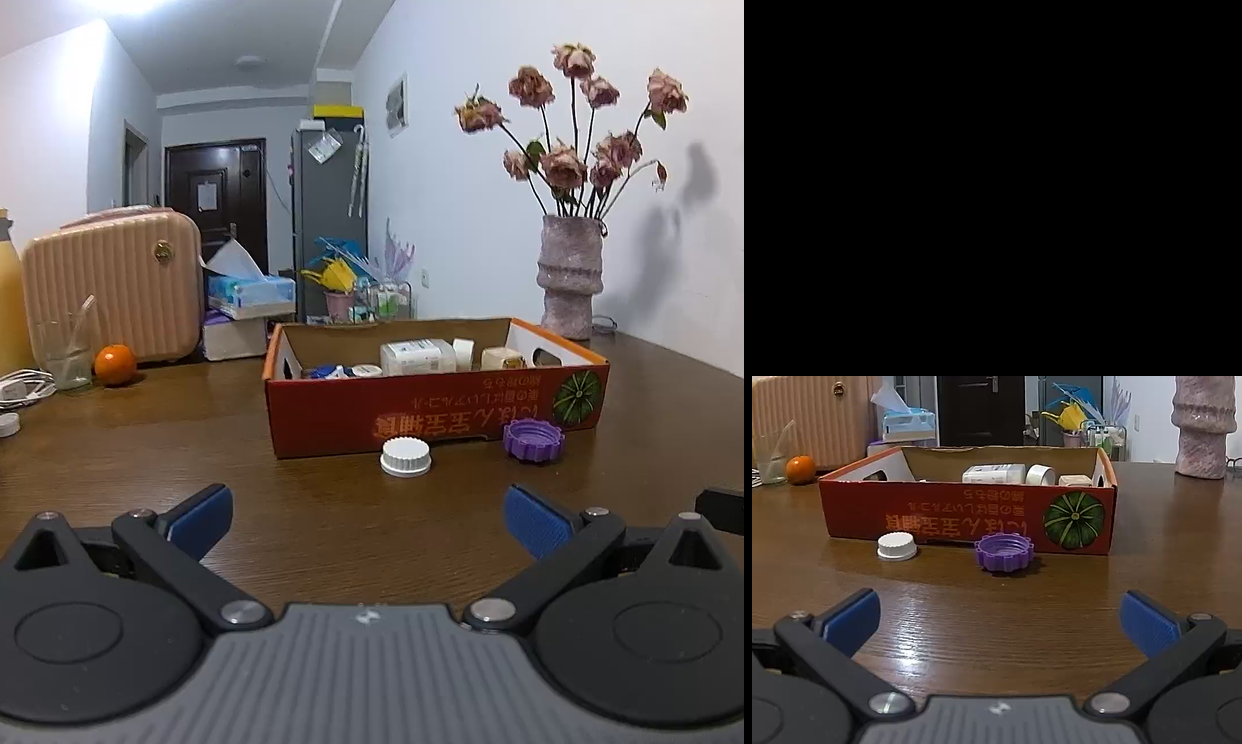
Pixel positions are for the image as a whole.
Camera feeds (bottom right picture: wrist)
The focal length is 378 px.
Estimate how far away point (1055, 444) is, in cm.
325.0
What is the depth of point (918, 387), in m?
4.273
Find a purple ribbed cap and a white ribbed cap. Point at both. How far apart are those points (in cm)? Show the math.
Purple ribbed cap: pixel (1004, 553), depth ~ 32.8 cm
White ribbed cap: pixel (897, 547), depth ~ 35.5 cm
Offset in the image plane ~ 10.4 cm
Depth offset = 35.5 - 32.8 = 2.7 cm
Straight-line distance = sqrt(offset in the image plane**2 + depth offset**2) = sqrt(10.4**2 + 2.7**2) = 10.7 cm
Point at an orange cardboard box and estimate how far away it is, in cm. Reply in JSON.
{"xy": [950, 519], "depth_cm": 37.7}
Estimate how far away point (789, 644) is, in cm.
7.1
